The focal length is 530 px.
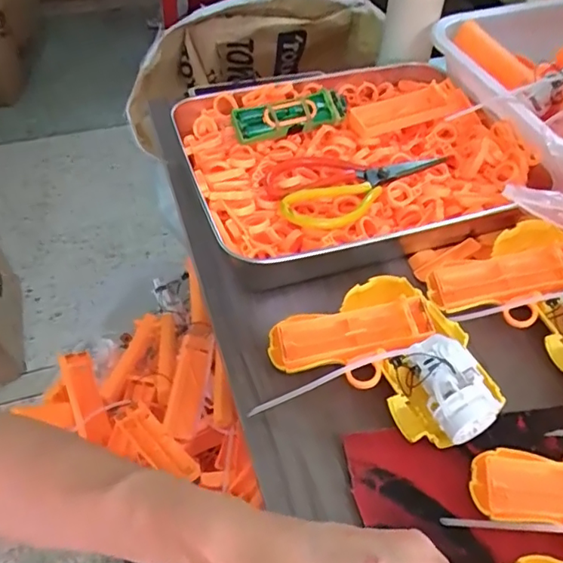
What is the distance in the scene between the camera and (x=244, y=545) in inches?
8.82

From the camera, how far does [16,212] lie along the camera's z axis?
5.366ft

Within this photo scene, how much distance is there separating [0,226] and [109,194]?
1.086 feet

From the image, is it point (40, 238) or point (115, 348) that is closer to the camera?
point (115, 348)

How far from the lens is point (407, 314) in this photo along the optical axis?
0.387 metres

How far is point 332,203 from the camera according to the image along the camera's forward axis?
460 millimetres

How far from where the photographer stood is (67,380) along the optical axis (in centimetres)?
58.7

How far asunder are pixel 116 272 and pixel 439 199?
117.0cm

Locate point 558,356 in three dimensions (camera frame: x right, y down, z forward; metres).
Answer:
(0.205, 0.056, 0.395)

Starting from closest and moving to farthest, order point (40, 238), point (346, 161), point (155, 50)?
1. point (346, 161)
2. point (155, 50)
3. point (40, 238)

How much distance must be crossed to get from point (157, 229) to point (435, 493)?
1.367 m

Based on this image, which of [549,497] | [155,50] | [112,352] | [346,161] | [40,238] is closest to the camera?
[549,497]

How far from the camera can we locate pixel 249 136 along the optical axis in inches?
19.47

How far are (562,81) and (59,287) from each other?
4.344 feet

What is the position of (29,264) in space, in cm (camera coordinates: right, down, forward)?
(-71.2, -4.8, 151.0)

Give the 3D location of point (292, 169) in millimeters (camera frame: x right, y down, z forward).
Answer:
(10, -101, 483)

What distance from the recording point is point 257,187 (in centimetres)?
46.8

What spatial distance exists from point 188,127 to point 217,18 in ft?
1.514

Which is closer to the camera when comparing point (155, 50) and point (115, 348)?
point (115, 348)

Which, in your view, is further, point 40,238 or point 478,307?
point 40,238

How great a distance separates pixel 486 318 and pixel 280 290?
0.538ft

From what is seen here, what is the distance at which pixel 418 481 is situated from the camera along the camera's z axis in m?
0.340

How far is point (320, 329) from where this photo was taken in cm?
39.8
